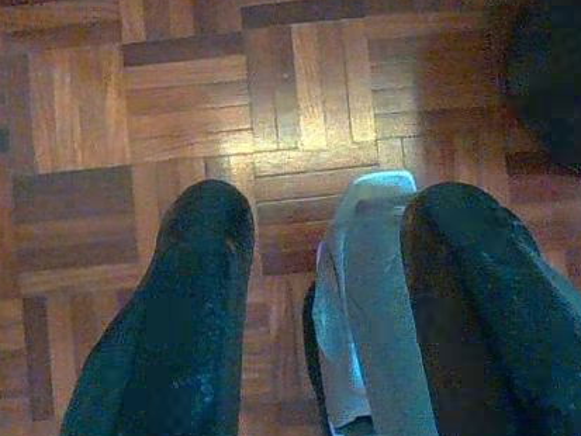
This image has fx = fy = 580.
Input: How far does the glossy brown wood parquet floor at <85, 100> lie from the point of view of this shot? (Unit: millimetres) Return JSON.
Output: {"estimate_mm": 554}
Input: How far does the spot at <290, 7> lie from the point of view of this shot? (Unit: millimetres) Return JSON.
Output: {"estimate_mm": 546}
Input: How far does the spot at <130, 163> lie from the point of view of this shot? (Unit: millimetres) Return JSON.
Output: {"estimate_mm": 557}
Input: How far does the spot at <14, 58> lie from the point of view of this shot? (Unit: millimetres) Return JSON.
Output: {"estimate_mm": 552}
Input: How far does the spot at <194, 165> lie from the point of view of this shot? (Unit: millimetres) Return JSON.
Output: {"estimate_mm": 557}
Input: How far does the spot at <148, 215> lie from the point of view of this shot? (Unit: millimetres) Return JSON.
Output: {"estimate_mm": 559}
